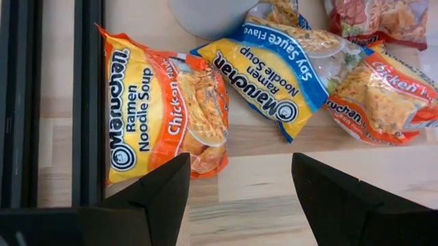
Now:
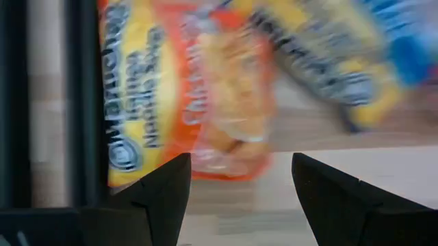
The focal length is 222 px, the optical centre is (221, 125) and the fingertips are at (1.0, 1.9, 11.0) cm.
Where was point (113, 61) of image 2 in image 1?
[118, 89]
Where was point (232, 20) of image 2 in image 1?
[200, 64]
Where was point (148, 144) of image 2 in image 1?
[142, 149]
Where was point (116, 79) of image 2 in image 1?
[120, 102]
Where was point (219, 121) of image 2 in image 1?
[193, 132]
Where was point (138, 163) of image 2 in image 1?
[134, 163]
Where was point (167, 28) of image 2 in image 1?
[156, 68]
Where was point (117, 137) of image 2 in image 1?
[118, 144]
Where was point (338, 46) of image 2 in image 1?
[272, 83]
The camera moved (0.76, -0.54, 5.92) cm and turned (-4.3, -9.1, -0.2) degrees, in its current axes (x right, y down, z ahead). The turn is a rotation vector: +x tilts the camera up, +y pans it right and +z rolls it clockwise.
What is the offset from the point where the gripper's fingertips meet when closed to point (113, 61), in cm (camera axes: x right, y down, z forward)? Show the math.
Match in image 1: (118, 89)
Lens distortion: small
With the camera's turn undone = (118, 89) rotated by (4.3, 9.1, 0.2) degrees = (157, 74)
Parallax in x = 157 - 113 = 44 px
Pixels from centre = 157 - 221 = -64 px
Depth = (focal length * move right - pixels from centre * move ahead) / parallax = (222 * 0.76 - (-64) * 5.92) / 44 = (168.72 - (-378.88)) / 44 = 547.6 / 44 = 12.4 cm
Right of the camera = (x - centre x) * depth / focal length = (113 - 221) * 12.4 / 222 = -6.0 cm
Down from the camera = (y - centre y) * depth / focal length = (61 - 125) * 12.4 / 222 = -3.6 cm
Offset = (right, down, depth) - fingertips = (-6.0, -3.6, 12.4) - (1.0, 1.9, 11.0) = (-7.0, -5.5, 1.4) cm
Is that point where the fingertips would close? no
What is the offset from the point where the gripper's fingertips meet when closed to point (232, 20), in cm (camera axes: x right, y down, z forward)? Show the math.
Match in image 1: (200, 64)
Lens distortion: small
With the camera's turn undone = (200, 64) rotated by (4.3, 9.1, 0.2) degrees = (236, 46)
Parallax in y = 46 - 20 = 26 px
Pixels from centre = 46 - 125 = -79 px
Depth = (focal length * move down - pixels from centre * move ahead) / parallax = (222 * (-0.54) - (-79) * 5.92) / 26 = (-119.88 - (-467.68)) / 26 = 347.8 / 26 = 13.4 cm
Right of the camera = (x - centre x) * depth / focal length = (232 - 221) * 13.4 / 222 = 0.7 cm
Down from the camera = (y - centre y) * depth / focal length = (20 - 125) * 13.4 / 222 = -6.3 cm
Offset = (right, down, depth) - fingertips = (0.7, -6.3, 13.4) - (1.0, 1.9, 11.0) = (-0.3, -8.2, 2.4) cm
Is that point where the fingertips would close? no
